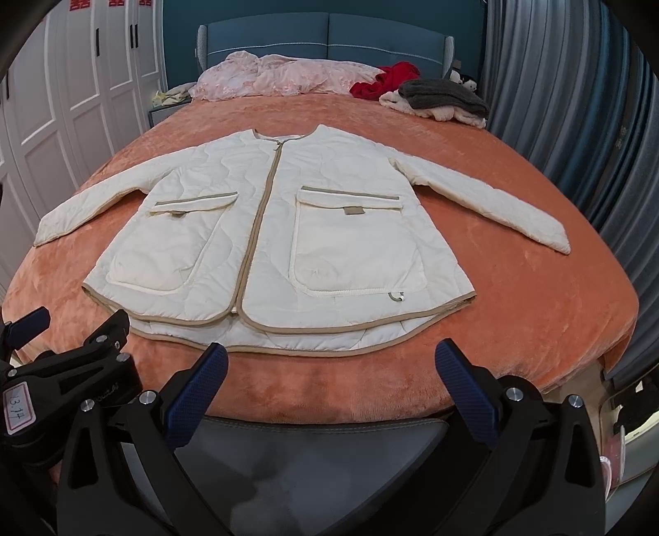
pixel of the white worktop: no white worktop in view
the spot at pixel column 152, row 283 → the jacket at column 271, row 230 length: 172 millimeters
